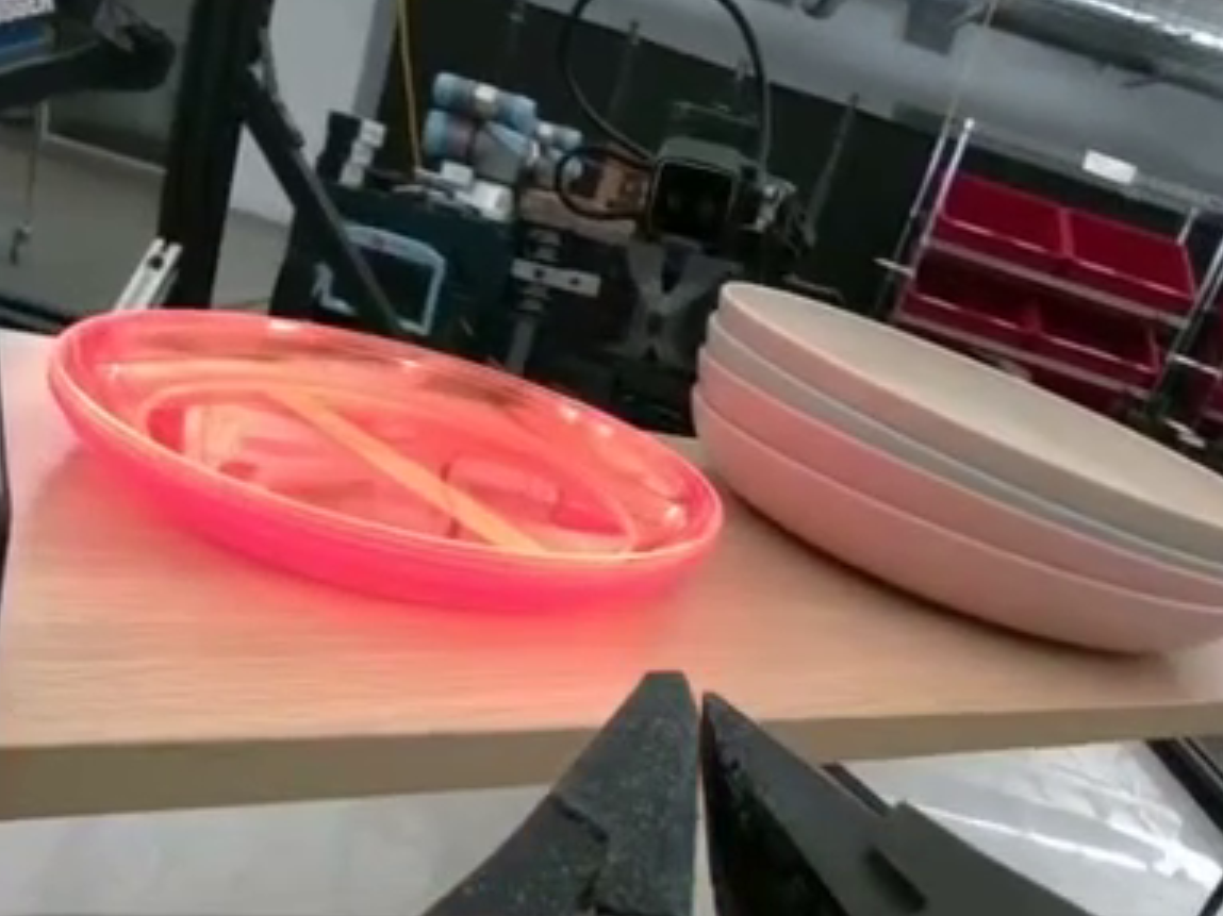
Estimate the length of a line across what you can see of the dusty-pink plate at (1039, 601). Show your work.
Real span: about 14.5 cm
Edges: (710, 457), (1192, 644)
Span in pixels = sqrt((1192 - 710)^2 + (644 - 457)^2) = 517 px
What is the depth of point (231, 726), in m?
0.142
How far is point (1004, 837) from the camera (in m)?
0.486
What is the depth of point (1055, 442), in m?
0.369
